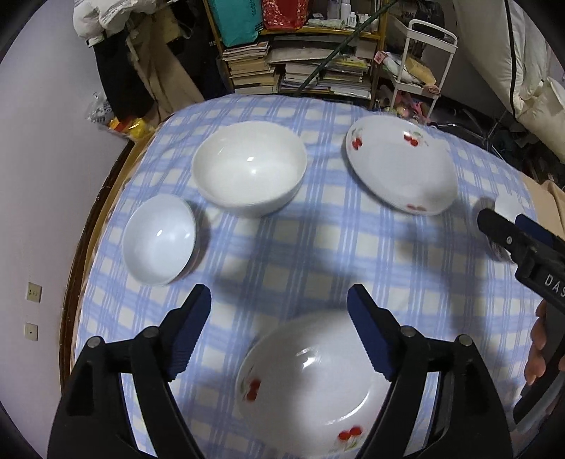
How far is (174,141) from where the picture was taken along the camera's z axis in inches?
14.48

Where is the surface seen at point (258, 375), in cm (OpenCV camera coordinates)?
(-2.2, 14.9, 18.8)

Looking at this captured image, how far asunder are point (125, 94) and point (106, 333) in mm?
897

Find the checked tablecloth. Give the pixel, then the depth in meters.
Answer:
(318, 254), 0.247 meters

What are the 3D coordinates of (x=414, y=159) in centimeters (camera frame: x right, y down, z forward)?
(21.6, -11.3, 29.0)

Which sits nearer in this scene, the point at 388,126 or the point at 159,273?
the point at 159,273

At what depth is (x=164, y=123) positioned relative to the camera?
0.415 m

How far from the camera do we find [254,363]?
18.8 cm

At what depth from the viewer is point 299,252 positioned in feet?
0.828

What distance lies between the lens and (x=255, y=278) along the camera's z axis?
0.808ft

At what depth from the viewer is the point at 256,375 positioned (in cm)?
18.7

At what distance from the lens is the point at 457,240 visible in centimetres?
23.1

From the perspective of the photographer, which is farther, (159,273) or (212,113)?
(212,113)

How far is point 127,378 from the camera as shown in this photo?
202 mm

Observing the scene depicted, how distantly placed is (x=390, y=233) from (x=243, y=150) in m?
0.222

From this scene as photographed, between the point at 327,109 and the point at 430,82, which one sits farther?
the point at 430,82

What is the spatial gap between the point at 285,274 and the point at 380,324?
174 mm

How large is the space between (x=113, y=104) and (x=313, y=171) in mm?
938
